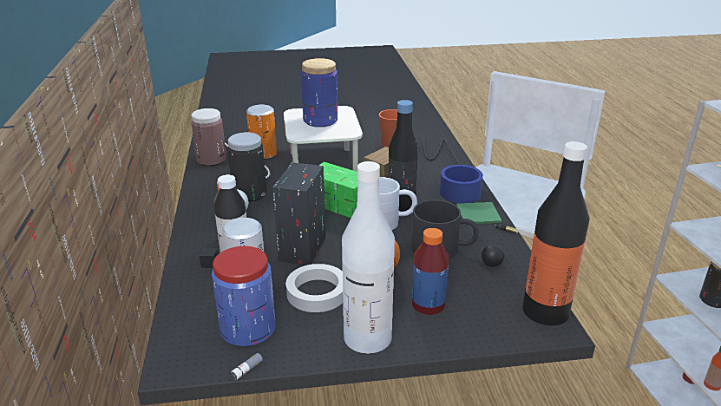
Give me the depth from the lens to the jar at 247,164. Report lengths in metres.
Looks like 1.334 metres.
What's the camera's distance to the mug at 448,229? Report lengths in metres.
That's 1.155 metres.
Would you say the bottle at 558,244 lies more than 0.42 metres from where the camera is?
Yes
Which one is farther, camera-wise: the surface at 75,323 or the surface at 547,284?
That's the surface at 75,323.
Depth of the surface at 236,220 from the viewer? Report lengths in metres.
I'd say 1.080 metres.
